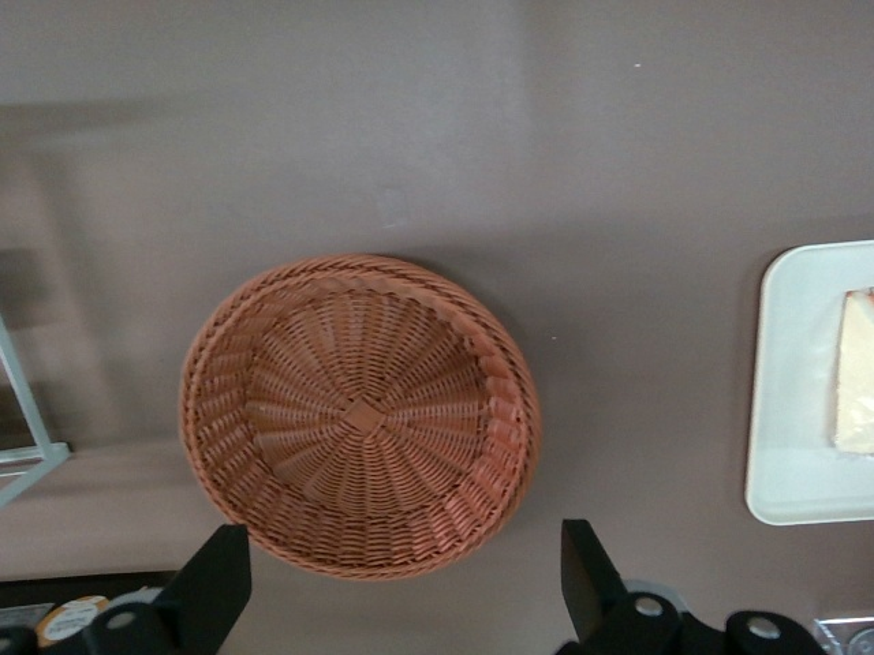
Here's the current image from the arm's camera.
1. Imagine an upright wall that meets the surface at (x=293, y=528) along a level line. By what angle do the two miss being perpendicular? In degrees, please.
57 degrees
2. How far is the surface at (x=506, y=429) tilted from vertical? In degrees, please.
32 degrees
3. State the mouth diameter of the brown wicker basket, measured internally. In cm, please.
26.2 centimetres
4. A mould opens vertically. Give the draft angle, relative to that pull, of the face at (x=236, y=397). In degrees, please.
38 degrees
